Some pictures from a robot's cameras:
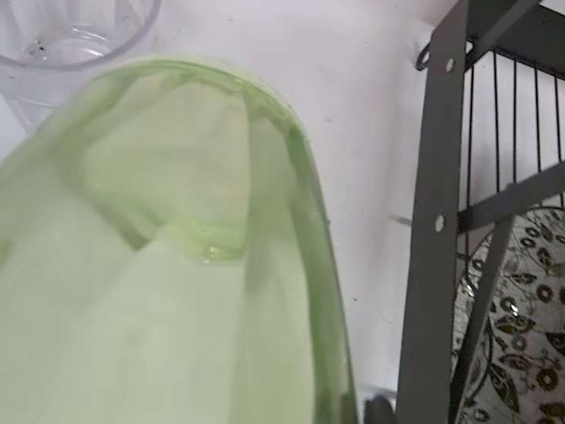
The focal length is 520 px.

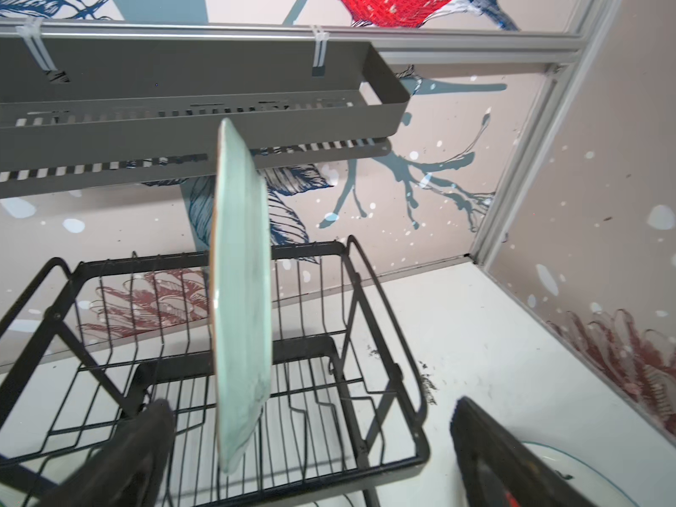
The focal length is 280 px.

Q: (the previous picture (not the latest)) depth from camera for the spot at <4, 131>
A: approx. 11.2 in
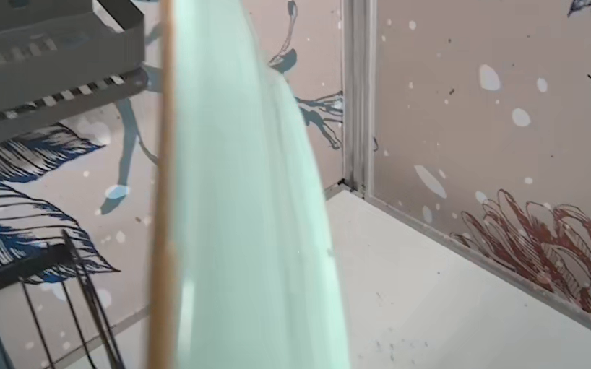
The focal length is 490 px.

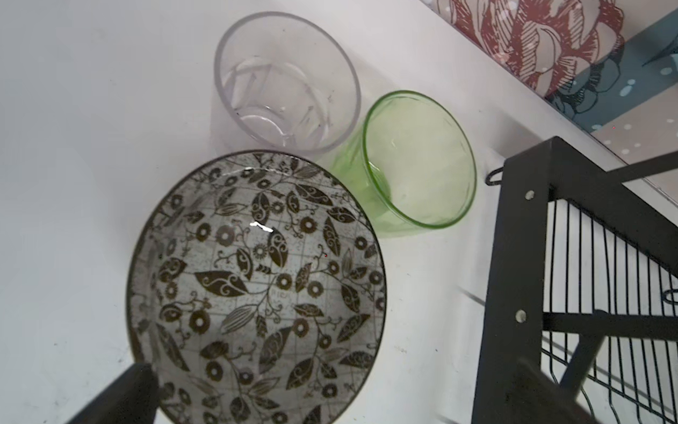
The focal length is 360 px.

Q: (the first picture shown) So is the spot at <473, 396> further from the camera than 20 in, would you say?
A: no
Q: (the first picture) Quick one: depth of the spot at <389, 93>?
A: approx. 13.8 in
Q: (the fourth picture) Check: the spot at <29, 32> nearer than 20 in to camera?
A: yes
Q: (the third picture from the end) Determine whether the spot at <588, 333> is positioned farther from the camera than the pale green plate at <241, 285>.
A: yes
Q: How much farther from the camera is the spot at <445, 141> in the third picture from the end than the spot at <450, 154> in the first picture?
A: 11.1 in
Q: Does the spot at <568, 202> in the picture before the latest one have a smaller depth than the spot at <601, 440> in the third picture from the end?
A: no
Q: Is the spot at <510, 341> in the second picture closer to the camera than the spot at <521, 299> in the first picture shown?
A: no
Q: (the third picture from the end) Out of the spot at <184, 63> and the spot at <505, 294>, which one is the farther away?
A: the spot at <505, 294>
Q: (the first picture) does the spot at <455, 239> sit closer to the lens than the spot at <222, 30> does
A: yes
